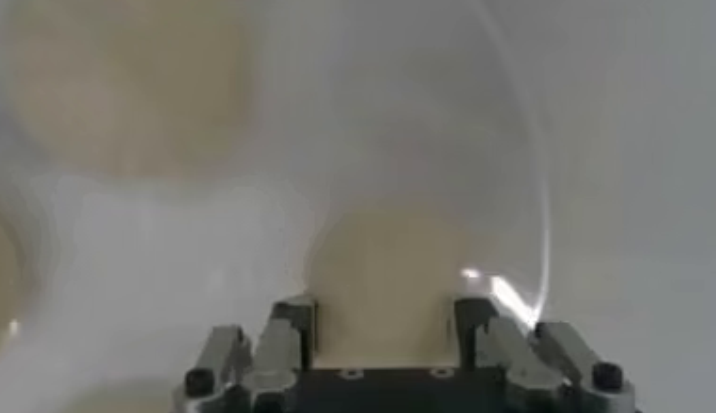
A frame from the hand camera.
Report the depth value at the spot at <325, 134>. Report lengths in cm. 23.8 centimeters
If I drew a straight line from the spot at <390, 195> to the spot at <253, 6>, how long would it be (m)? 0.093 meters
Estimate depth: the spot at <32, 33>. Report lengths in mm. 201 millimeters
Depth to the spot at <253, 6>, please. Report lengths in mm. 221 millimeters
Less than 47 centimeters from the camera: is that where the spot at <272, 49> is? yes
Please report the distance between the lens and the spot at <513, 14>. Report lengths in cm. 25.2 centimeters
